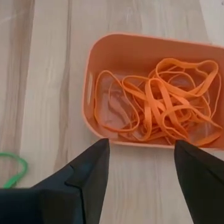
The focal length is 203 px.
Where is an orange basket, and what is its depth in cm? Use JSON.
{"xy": [110, 46], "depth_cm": 19.8}
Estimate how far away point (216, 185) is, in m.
0.068
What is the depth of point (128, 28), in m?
0.269
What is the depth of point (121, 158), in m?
0.212
